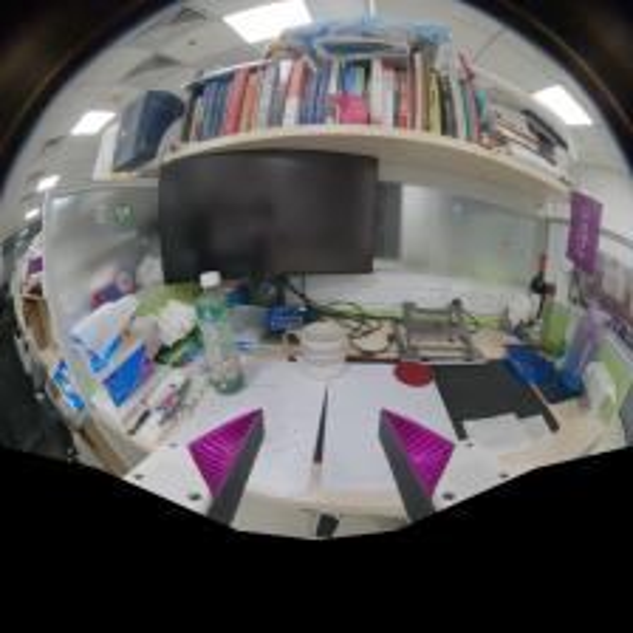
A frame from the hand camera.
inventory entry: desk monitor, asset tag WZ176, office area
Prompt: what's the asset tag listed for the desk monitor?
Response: it's WZ176

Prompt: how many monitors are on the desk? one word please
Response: one

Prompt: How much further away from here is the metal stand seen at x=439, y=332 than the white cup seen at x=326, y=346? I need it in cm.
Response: 14.1 centimetres

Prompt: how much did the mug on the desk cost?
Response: can't tell from the photo

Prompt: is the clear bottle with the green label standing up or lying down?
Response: it's standing upright on the desk.

